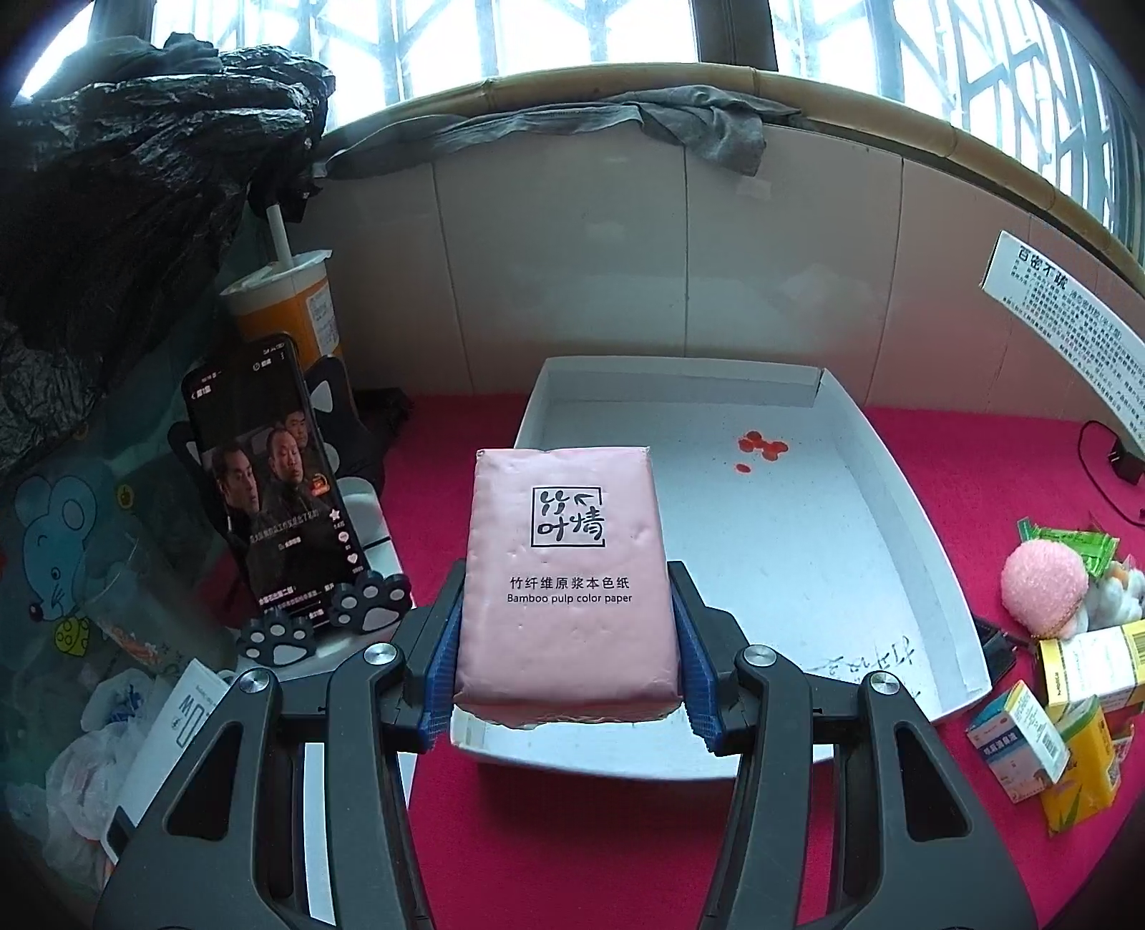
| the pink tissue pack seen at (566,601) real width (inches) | 2 |
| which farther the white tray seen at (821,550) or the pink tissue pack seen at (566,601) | white tray |
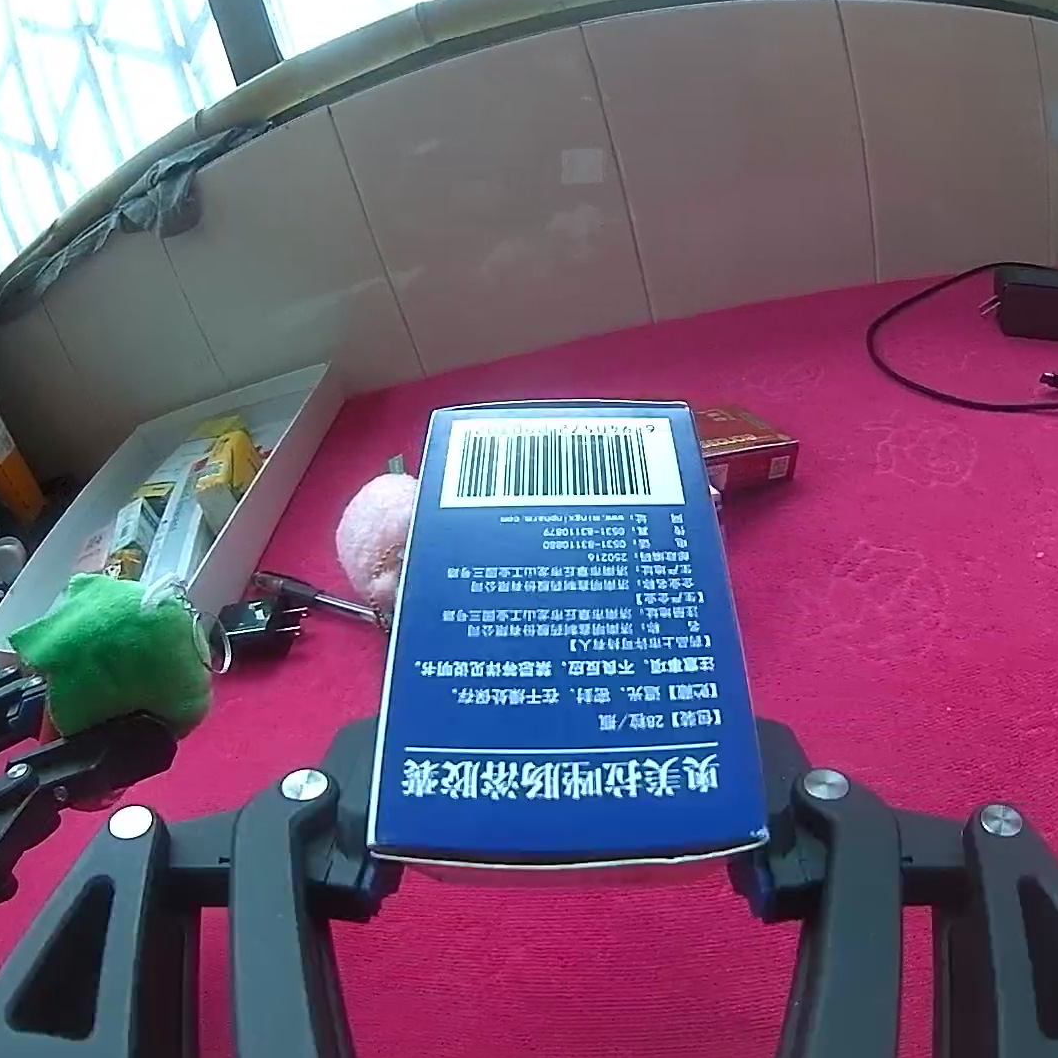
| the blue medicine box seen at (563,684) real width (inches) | 2 |
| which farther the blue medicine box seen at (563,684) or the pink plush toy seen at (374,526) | pink plush toy |
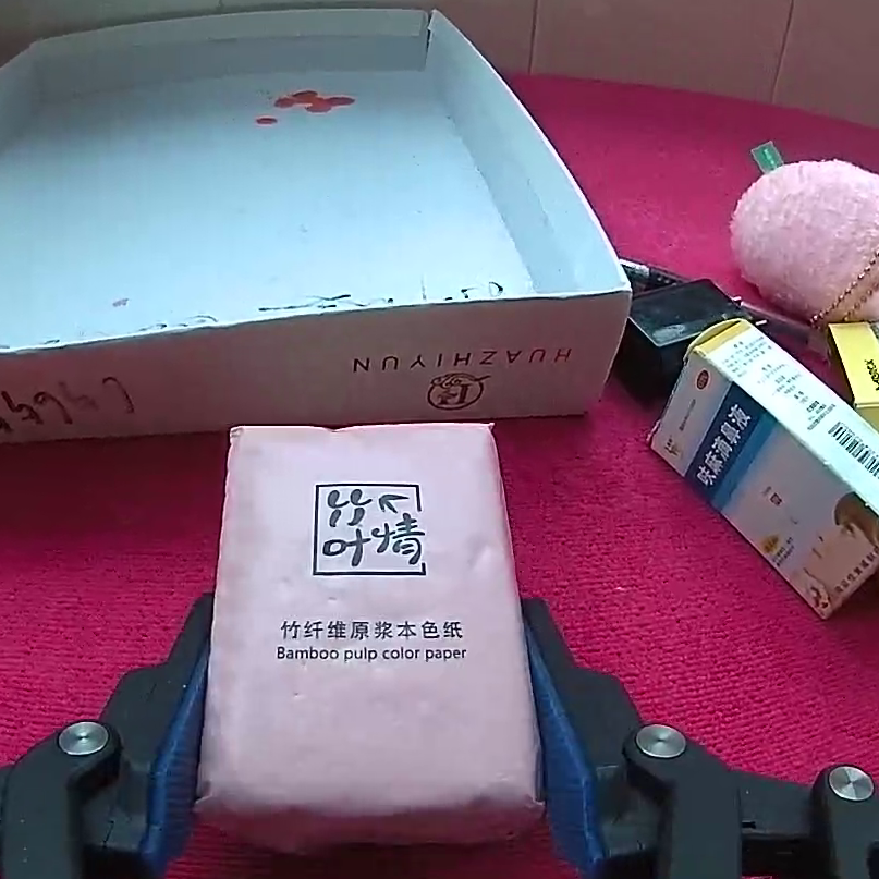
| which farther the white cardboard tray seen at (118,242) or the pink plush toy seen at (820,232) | white cardboard tray |
